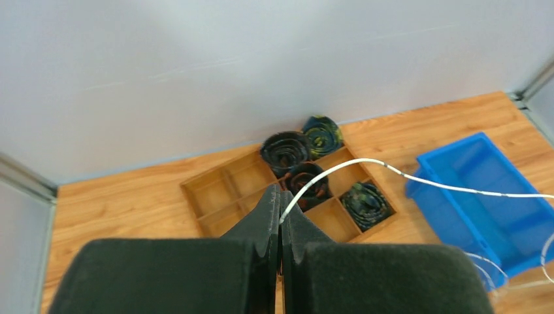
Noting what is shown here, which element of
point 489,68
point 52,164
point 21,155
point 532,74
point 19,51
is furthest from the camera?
point 532,74

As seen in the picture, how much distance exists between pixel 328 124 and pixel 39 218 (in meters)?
0.63

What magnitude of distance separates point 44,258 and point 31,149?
0.704ft

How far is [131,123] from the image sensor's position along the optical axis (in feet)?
1.69

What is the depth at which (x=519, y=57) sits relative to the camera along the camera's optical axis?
0.63 meters

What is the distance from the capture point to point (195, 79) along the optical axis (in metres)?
0.47

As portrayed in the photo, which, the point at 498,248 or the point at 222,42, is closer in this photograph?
the point at 222,42

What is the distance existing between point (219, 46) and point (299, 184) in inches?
11.13

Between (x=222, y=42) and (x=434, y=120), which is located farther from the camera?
(x=434, y=120)

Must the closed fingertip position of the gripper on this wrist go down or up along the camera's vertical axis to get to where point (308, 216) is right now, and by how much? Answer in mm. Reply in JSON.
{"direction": "down", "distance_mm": 91}

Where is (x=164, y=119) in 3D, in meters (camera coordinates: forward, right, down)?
(0.526, -0.220, -0.076)

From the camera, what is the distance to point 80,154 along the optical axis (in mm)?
548

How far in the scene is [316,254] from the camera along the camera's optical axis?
3.4 cm

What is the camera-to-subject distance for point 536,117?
735 millimetres

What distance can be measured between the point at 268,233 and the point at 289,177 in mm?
450

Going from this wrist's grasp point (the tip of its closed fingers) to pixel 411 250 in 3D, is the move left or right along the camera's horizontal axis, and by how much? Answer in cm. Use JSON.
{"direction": "right", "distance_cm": 1.6}

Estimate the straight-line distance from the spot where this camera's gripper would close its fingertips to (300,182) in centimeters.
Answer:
40.7

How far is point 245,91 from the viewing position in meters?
0.52

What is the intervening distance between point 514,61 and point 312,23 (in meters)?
0.53

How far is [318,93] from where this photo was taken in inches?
22.52

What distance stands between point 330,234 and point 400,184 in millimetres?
193

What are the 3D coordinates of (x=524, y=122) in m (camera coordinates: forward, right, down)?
(0.689, 0.599, -0.093)

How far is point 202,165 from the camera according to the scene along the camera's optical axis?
0.63 metres

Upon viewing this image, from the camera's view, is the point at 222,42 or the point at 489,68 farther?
the point at 489,68

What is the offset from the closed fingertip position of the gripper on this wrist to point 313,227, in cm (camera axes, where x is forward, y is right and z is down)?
(-5.7, 1.1, 0.4)

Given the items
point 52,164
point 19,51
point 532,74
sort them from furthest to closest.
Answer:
point 532,74 > point 52,164 > point 19,51

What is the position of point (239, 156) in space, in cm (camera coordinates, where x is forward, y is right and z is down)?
(58.9, -8.9, -0.8)
